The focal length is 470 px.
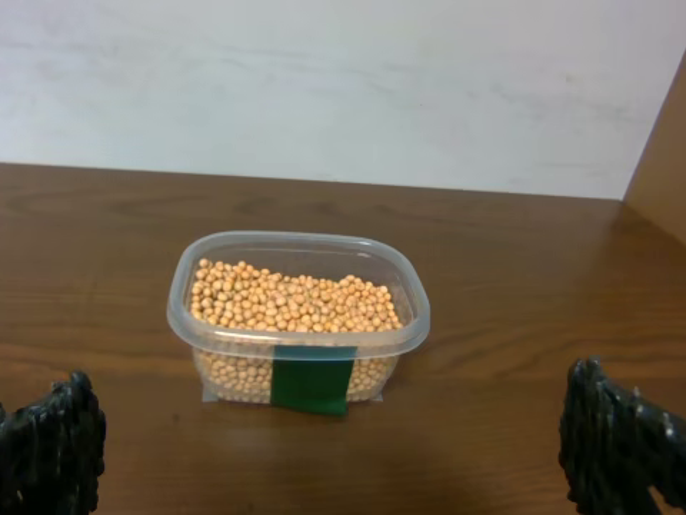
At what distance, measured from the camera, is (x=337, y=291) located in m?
0.332

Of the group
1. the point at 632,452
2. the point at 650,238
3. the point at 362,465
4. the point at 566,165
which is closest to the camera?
the point at 632,452

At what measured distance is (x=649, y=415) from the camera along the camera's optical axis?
7.2 cm

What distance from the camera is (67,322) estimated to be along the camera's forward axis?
339 millimetres

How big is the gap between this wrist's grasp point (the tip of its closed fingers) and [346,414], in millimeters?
219

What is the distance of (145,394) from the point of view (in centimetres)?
29.4

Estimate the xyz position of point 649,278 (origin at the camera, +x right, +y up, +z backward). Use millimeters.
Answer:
(335, -23, -521)

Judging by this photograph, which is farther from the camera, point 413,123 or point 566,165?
point 566,165

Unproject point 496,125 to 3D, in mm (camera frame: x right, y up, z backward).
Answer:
(202, 175, -622)

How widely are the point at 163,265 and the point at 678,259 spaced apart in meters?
0.584

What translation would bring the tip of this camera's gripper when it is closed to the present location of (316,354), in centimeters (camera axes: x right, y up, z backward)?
(-1.0, -1.9, -16.3)

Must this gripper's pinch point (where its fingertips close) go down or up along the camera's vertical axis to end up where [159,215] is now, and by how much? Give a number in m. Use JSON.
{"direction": "up", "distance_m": 0.080}

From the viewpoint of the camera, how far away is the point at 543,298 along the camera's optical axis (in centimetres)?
45.6

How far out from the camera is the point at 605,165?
2.231ft

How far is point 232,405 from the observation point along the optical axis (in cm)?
29.6

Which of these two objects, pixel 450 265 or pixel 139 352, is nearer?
pixel 139 352

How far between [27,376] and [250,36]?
0.413m

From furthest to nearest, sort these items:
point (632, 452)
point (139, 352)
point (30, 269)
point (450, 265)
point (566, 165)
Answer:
point (566, 165) → point (450, 265) → point (30, 269) → point (139, 352) → point (632, 452)

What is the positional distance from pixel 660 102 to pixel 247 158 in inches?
22.04

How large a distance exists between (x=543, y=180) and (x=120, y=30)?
58.0cm

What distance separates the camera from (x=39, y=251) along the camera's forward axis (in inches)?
16.14

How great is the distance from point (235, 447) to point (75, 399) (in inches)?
8.00

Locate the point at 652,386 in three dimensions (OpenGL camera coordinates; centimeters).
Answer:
(23.8, -10.0, -36.7)

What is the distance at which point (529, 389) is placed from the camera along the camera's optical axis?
345 mm

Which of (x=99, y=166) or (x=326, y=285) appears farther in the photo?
(x=99, y=166)

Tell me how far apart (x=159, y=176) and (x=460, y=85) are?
39.7 centimetres

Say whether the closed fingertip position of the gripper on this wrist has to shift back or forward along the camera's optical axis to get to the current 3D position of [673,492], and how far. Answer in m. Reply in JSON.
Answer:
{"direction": "back", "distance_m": 0.032}
